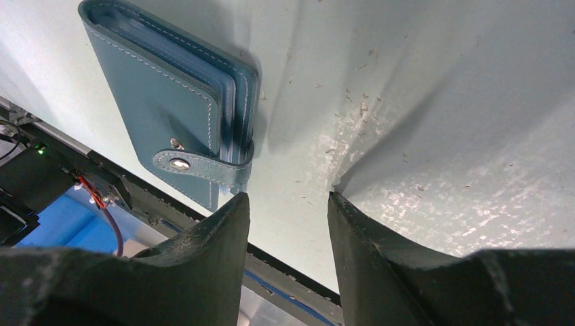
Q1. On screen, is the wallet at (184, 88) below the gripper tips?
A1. no

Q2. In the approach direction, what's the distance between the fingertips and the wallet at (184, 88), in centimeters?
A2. 1.0

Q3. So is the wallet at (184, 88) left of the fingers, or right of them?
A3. left

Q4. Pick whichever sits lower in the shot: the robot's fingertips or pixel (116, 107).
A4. the robot's fingertips

